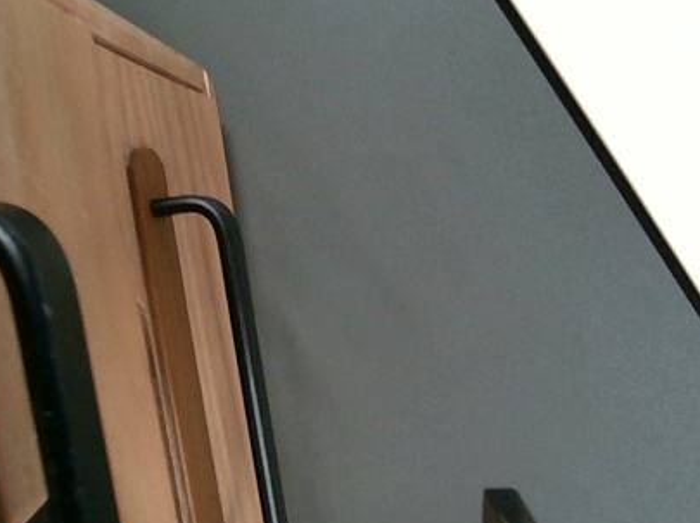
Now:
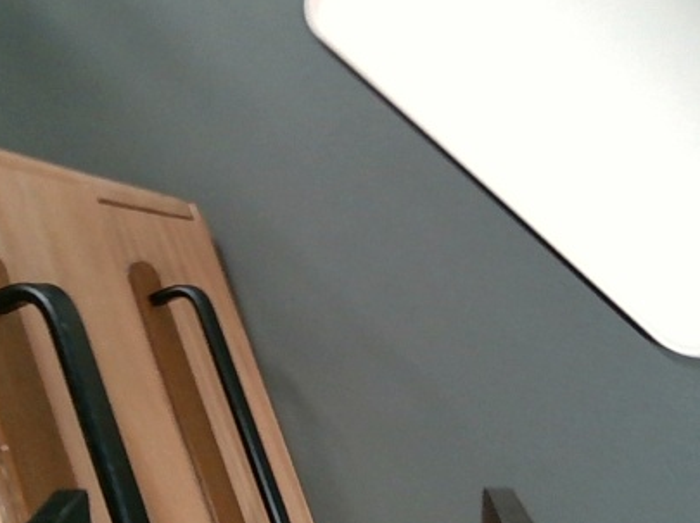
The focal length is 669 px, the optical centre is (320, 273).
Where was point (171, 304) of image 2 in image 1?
[177, 218]
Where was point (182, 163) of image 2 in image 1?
[199, 10]
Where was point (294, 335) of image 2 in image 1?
[304, 272]
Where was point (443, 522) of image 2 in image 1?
out of view
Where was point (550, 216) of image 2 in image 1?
[668, 199]
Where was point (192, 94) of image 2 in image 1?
out of view
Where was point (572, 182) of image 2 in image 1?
out of view
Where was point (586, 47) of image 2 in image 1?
out of view
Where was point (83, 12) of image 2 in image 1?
out of view
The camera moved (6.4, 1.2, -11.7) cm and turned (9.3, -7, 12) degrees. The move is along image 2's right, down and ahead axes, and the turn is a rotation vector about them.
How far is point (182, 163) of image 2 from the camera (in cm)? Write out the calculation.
Same point in image 1: (199, 10)
Lens distortion: small
Without the rotation = (199, 10) rotated by (-9.3, 7, -12) degrees = (247, 152)
Shift in x = 247 - 182 = 65 px
Pixels from centre = 247 - 320 = -73 px
Depth = (focal length · move right - pixels from centre · move ahead) / shift = (669 · 6.4 - (-73) · (-11.7)) / 65 = (4281.6 - 854.1) / 65 = 3427.5 / 65 = 52.7 cm
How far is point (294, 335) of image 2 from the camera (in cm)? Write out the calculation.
Same point in image 1: (304, 272)
Lens distortion: small
Without the rotation = (304, 272) rotated by (-9.3, 7, -12) degrees = (398, 376)
Shift in x = 398 - 294 = 104 px
Pixels from centre = 398 - 320 = 78 px
Depth = (focal length · move right - pixels from centre · move ahead) / shift = (669 · 6.4 - 78 · (-11.7)) / 104 = (4281.6 - (-912.6)) / 104 = 5194.2 / 104 = 49.9 cm
